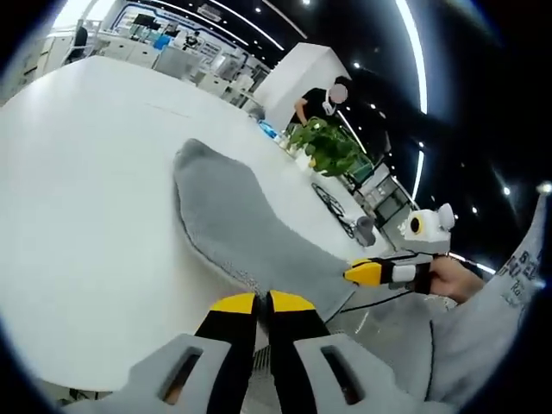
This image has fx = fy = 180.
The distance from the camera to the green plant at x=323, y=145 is 78.6cm.
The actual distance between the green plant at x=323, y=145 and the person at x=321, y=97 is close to 111.2cm.
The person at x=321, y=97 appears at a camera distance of 150.3cm.
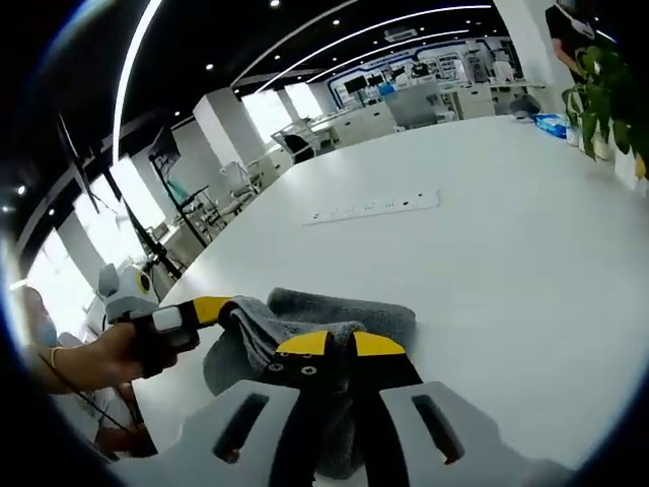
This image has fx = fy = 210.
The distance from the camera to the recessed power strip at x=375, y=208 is 39.6cm.
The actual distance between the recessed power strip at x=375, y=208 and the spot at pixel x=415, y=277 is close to 19.0cm.
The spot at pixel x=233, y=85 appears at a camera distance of 416.6cm.
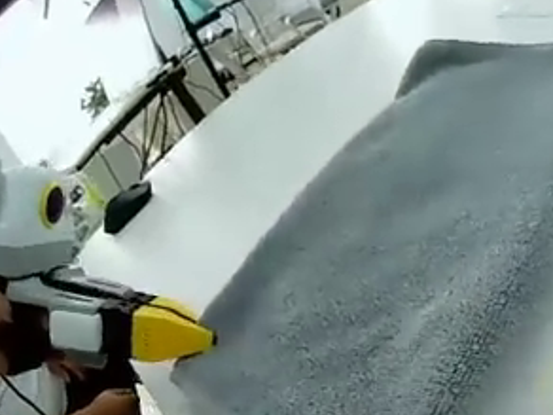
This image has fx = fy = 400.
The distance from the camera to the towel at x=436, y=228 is 18.2cm.
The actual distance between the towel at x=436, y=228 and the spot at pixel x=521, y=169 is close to 5.6cm.
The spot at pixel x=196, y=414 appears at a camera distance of 22.7cm.
